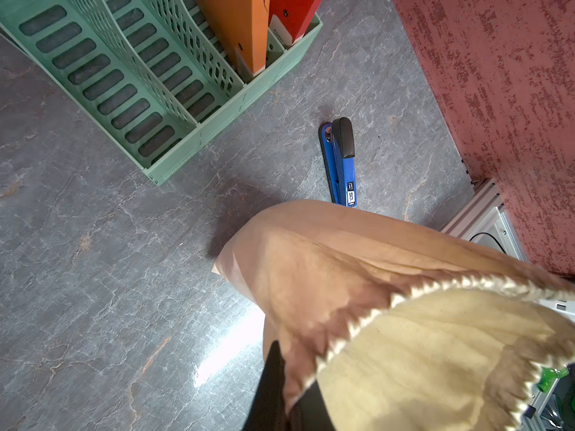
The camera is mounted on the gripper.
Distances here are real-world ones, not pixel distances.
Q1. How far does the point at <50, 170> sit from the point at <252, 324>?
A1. About 34.8 cm

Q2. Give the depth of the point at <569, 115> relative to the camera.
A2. About 45.7 cm

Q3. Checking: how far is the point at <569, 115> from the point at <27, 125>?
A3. About 88.3 cm

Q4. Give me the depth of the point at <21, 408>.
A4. About 30.0 cm

